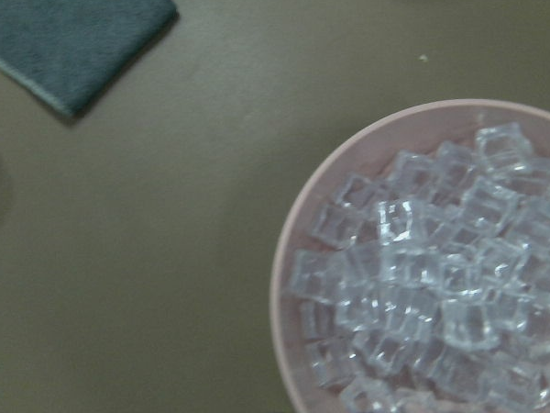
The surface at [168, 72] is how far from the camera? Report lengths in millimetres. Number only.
326
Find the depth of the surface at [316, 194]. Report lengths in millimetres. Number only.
215
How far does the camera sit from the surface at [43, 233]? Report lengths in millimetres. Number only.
305
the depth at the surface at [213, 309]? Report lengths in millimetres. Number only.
290
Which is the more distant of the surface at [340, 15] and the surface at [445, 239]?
surface at [340, 15]
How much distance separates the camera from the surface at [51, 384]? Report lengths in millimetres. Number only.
285
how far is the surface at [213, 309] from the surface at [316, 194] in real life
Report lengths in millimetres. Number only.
125
